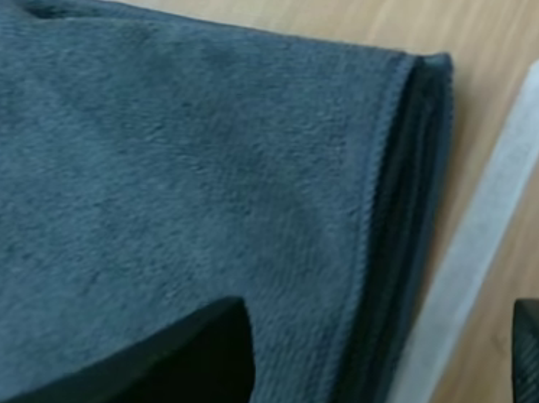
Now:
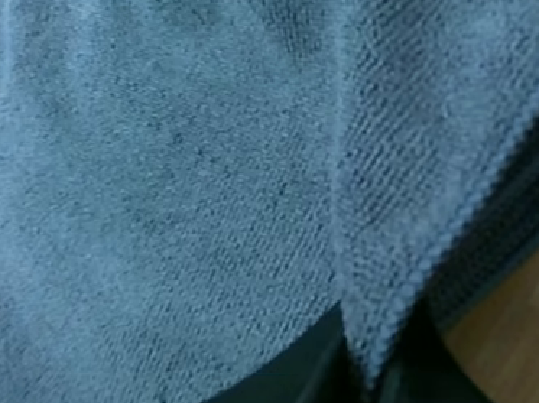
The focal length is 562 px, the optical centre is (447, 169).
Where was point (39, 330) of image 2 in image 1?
out of view
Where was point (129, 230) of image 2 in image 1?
out of view
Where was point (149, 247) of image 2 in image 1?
out of view
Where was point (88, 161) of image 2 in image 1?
out of view
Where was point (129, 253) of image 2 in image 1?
out of view
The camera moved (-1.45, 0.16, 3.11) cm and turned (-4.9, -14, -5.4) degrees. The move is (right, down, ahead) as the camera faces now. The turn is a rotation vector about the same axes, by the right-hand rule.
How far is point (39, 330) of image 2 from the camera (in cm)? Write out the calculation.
Same point in image 1: out of view, so can't triangulate
Depth by eye ≈ 17.0 cm
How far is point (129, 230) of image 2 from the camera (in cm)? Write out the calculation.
Same point in image 1: out of view, so can't triangulate
Depth by eye ≈ 16.6 cm
